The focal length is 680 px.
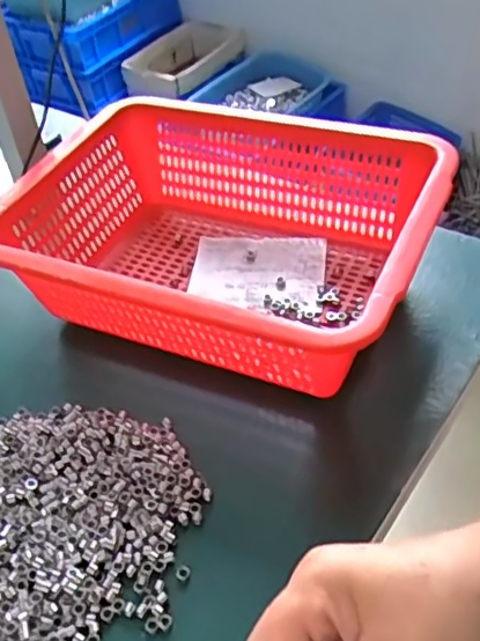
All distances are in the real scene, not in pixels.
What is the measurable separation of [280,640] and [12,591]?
181mm

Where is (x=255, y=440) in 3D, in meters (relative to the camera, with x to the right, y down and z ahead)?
(0.010, 0.078, 0.448)

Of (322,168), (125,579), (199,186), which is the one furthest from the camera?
(199,186)

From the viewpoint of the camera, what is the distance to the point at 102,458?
1.458ft

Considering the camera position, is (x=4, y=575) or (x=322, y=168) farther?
(x=322, y=168)

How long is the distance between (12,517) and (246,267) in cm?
26.8

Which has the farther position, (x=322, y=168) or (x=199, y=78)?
(x=199, y=78)

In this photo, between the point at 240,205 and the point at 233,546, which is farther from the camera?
the point at 240,205

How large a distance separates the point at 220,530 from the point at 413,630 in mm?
165

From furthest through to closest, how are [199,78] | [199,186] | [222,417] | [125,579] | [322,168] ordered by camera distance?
[199,78] → [199,186] → [322,168] → [222,417] → [125,579]

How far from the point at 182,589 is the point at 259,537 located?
0.055 m

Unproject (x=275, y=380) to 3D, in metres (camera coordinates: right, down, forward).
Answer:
(0.024, 0.040, 0.463)

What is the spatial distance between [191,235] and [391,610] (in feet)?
1.330

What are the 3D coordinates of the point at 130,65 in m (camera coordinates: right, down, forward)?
(-0.317, -0.736, 1.960)

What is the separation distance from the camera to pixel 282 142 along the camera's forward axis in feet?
1.853

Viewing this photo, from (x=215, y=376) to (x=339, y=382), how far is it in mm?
91

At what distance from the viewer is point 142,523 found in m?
0.407

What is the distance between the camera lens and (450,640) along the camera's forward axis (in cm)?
26.8

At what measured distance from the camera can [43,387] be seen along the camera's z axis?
51.7 cm

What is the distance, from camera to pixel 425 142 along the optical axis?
50.9cm

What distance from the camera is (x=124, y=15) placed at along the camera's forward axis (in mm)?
1961

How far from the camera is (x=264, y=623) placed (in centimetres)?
28.2

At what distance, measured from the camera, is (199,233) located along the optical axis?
610 millimetres
